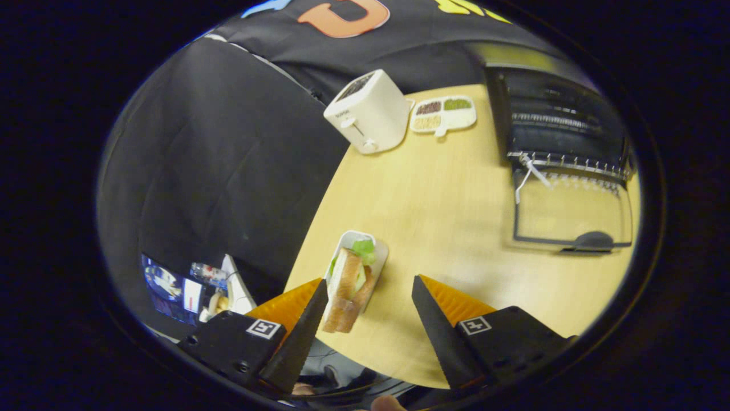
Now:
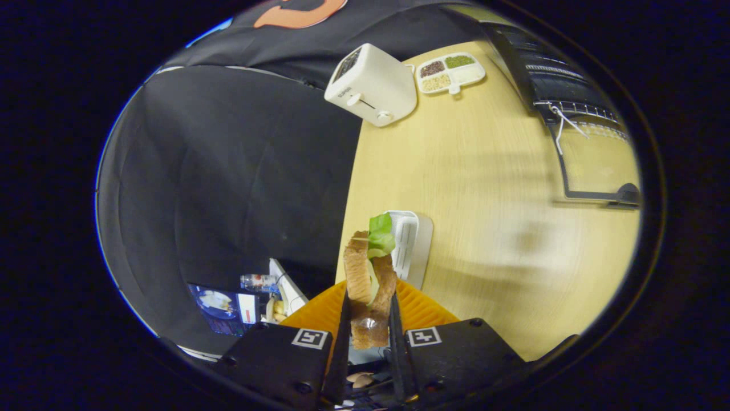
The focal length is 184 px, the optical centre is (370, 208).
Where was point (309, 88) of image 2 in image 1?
[314, 100]
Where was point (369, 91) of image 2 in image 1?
[364, 118]
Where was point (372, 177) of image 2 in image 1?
[341, 198]
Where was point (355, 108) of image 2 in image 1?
[347, 131]
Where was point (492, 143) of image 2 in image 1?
[459, 187]
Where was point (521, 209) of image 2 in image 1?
[471, 250]
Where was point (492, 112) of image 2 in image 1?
[470, 159]
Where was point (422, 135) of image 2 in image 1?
[398, 169]
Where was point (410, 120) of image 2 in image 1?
[392, 153]
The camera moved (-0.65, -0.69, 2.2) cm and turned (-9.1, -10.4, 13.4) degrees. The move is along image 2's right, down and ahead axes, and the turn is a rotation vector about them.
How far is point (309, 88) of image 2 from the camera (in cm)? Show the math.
In image 1: (314, 100)
Lens distortion: too large to triangulate
Depth by eye ~ 58.5 cm
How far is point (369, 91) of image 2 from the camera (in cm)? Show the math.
In image 1: (364, 118)
Lens distortion: too large to triangulate
Depth by eye ~ 25.6 cm
